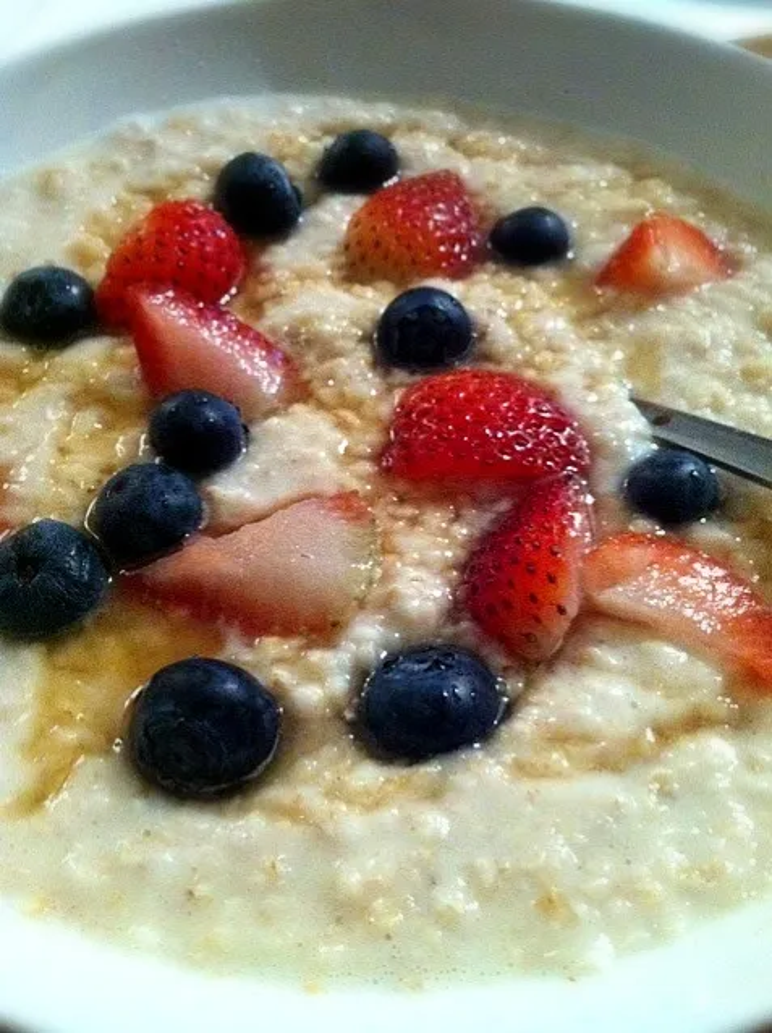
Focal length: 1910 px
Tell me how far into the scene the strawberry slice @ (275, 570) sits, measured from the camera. 216 mm.
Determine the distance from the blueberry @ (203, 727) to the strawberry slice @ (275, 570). 25 mm.
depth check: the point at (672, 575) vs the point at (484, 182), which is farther The point at (484, 182).
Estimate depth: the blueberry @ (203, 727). 198 mm.
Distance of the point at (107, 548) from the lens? 223 mm.
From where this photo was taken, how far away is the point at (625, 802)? 201 mm.
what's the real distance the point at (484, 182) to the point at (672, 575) 92 mm.
